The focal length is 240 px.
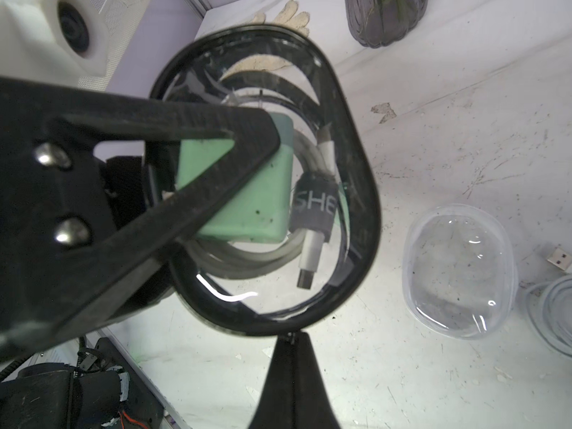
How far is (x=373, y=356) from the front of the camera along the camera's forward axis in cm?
23.7

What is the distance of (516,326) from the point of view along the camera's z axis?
0.194 m

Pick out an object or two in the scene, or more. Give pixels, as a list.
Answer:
- clear case (458, 270)

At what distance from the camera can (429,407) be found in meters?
0.206

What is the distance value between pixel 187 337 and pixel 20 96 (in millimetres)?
354

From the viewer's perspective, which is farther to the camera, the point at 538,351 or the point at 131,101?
the point at 538,351

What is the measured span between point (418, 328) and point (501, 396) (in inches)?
2.67

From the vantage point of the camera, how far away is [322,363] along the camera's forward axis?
25.7 cm

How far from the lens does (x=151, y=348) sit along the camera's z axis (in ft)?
1.252

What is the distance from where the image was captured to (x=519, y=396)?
0.601ft

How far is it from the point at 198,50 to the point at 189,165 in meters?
0.044

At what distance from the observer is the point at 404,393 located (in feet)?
0.712

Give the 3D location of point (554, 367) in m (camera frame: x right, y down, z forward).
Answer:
(0.202, 0.107, 0.179)

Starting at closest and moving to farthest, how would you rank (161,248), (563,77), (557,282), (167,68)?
(161,248)
(167,68)
(557,282)
(563,77)

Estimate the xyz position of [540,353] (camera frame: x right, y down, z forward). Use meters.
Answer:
(0.197, 0.100, 0.184)

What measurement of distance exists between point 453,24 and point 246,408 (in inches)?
19.60

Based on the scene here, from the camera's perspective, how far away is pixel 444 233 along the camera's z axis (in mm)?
235

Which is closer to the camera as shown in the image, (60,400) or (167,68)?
(167,68)
